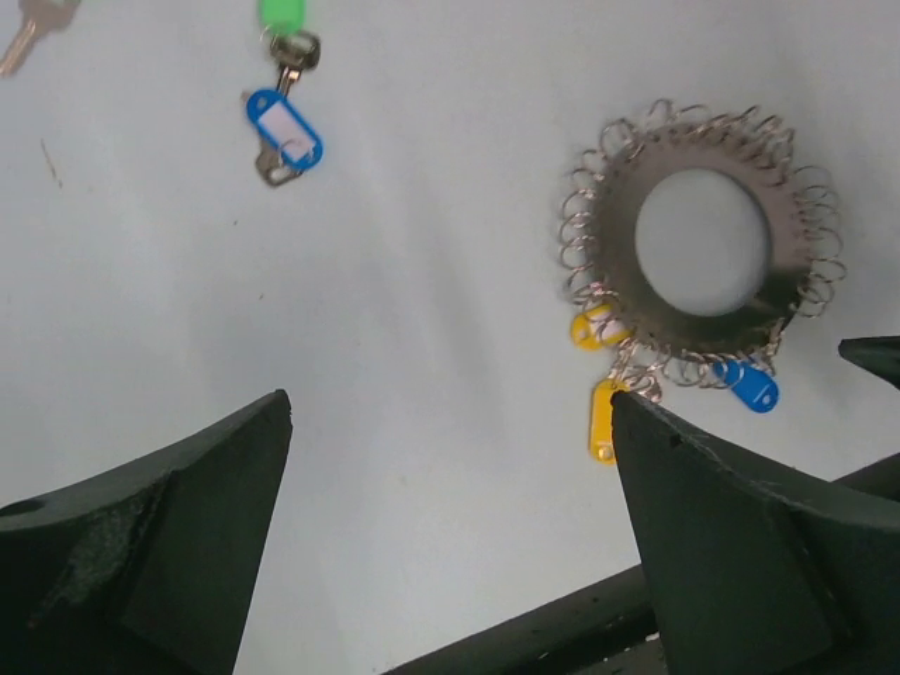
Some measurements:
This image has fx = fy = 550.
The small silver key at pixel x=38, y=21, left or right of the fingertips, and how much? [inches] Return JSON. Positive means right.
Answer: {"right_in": -8.5}
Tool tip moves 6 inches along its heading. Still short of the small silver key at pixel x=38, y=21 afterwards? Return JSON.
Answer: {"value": true}
